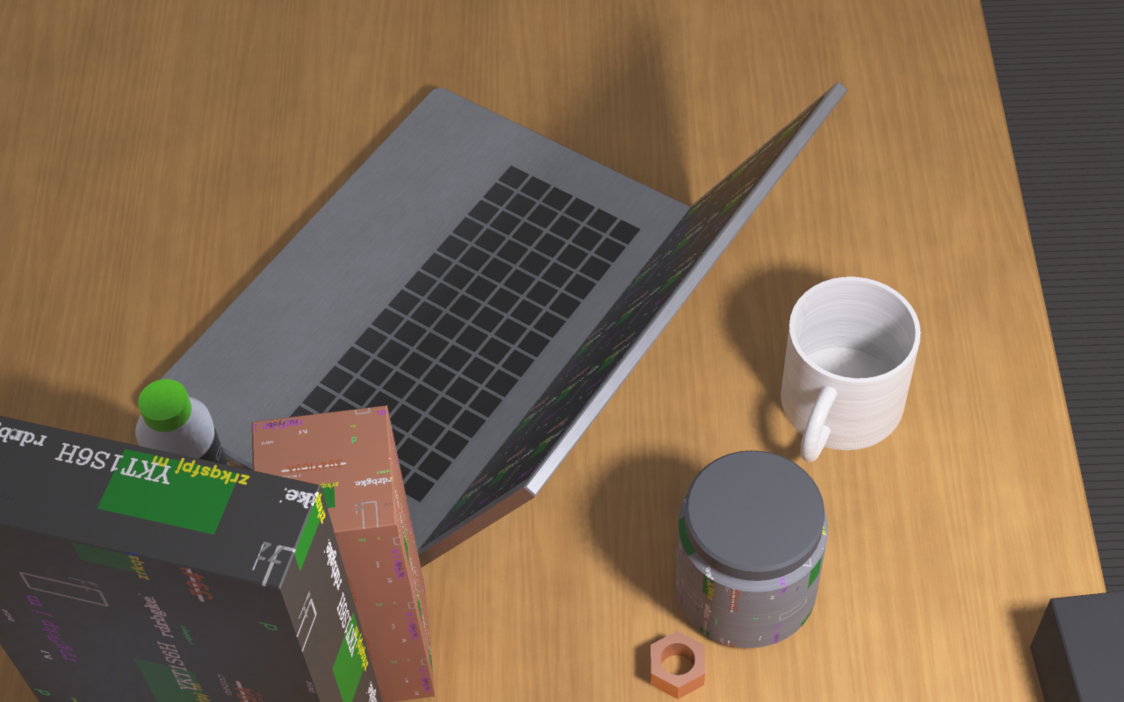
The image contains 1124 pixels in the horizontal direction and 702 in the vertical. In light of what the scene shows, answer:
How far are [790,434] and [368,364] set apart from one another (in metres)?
0.29

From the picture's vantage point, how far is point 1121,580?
211.1cm

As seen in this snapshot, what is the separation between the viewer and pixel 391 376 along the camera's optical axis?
1186 millimetres

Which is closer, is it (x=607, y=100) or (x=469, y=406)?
(x=469, y=406)

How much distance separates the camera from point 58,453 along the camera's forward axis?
82.9cm

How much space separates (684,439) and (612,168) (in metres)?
0.24

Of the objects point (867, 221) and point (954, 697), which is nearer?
point (954, 697)

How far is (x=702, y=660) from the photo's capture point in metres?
1.06

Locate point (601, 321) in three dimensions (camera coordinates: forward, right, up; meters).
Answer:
(1.192, 0.026, 0.020)

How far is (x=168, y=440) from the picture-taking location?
108.1cm

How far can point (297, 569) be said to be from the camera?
0.80 meters

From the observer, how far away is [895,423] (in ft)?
3.79

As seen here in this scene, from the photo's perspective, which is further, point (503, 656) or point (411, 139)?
point (411, 139)

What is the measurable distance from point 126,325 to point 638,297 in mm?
372

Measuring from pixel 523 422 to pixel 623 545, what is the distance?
3.96 inches

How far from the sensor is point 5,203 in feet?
4.26

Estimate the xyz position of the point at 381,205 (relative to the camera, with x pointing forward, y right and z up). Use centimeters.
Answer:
(127.1, -13.0, 10.4)
